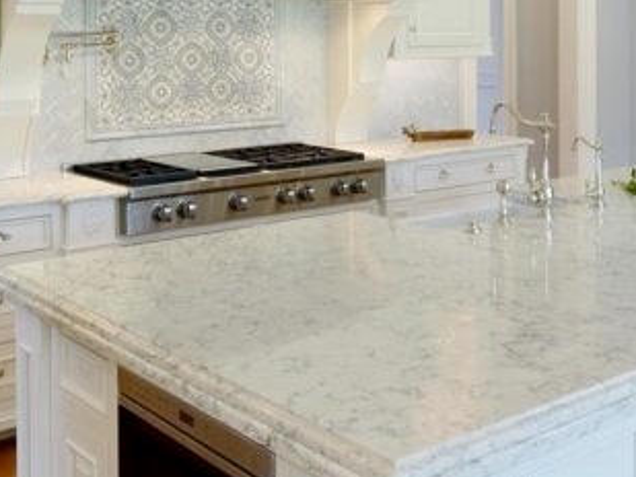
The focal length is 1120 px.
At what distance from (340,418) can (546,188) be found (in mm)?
1724

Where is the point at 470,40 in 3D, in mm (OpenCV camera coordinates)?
(750, -983, 5465)

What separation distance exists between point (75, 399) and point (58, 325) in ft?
0.71

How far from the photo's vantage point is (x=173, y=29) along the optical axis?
4.78 m

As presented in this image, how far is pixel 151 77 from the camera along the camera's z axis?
15.6ft

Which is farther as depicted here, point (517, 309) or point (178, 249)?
point (178, 249)

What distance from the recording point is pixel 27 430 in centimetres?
260

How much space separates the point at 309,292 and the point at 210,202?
6.77 ft

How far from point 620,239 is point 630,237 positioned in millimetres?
40

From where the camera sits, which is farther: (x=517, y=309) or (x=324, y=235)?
(x=324, y=235)

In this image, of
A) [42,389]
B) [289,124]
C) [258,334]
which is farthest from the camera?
[289,124]

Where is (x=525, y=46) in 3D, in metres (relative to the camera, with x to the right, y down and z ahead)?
(1.35, -1.26, 7.16)

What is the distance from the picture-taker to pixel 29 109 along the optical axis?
14.1 ft

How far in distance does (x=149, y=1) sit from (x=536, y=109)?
10.6ft

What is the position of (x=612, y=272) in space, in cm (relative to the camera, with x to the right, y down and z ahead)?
(62, 7, 234)

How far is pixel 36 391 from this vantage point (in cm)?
257

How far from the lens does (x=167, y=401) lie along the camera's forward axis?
2070 mm

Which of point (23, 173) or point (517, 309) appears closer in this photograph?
point (517, 309)

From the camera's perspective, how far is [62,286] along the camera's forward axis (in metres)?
2.38

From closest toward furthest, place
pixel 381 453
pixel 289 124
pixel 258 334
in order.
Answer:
pixel 381 453 < pixel 258 334 < pixel 289 124

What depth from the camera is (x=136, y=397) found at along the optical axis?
218cm

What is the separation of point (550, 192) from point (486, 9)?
2589 millimetres

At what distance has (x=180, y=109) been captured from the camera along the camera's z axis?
4.85 meters
